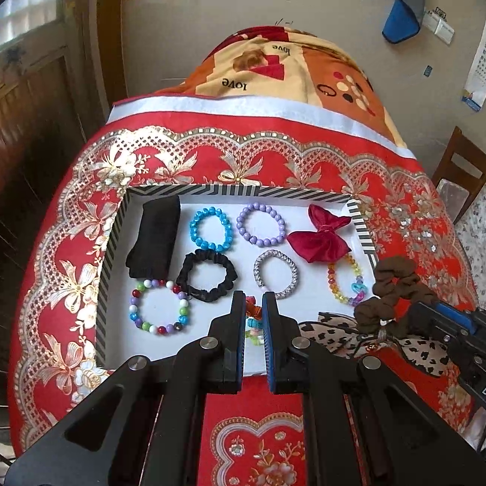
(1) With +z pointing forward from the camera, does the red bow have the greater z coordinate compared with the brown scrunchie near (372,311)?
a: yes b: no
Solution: a
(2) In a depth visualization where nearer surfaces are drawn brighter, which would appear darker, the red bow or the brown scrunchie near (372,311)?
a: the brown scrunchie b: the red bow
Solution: b
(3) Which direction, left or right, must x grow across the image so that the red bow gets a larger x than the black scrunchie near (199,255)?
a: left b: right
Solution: b
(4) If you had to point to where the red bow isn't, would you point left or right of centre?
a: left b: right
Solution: a
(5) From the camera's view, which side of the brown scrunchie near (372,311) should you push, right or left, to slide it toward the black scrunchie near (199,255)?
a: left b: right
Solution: b
